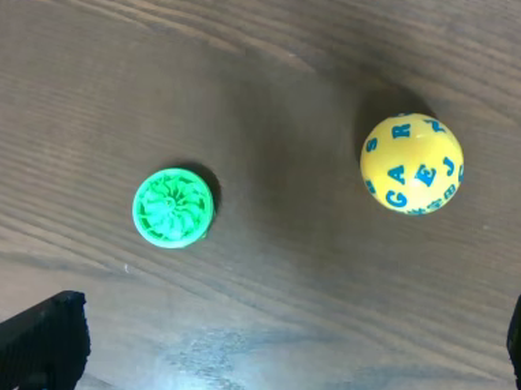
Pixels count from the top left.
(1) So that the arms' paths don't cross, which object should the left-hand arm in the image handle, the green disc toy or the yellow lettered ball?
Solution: the green disc toy
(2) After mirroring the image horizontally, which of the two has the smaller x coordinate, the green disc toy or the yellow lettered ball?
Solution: the yellow lettered ball
